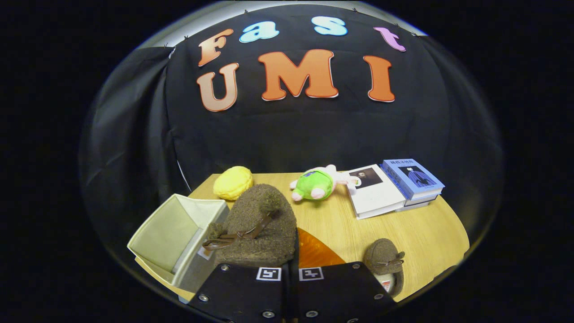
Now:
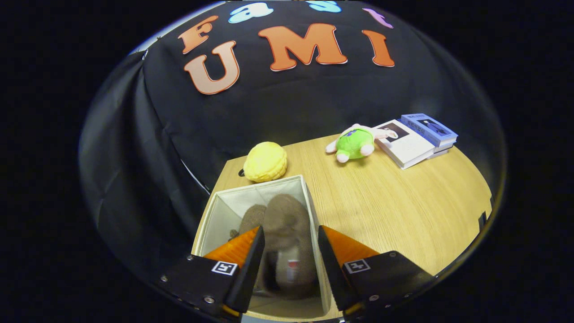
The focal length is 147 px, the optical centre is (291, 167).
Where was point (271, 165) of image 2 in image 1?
[232, 187]
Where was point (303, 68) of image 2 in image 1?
[292, 100]
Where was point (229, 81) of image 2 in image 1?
[227, 103]
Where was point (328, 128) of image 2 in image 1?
[308, 163]
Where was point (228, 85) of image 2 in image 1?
[227, 106]
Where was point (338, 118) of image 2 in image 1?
[320, 156]
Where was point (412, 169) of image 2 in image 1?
[370, 220]
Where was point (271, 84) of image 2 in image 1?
[261, 112]
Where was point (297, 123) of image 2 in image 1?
[279, 153]
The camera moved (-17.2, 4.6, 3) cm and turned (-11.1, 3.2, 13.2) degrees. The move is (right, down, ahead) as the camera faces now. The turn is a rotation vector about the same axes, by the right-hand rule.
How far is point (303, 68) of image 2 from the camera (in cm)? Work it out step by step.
Same point in image 1: (292, 100)
Lens distortion: too large to triangulate
Depth ≈ 51.6 cm
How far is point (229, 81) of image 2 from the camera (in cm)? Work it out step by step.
Same point in image 1: (227, 103)
Lens distortion: too large to triangulate
Depth ≈ 54.6 cm
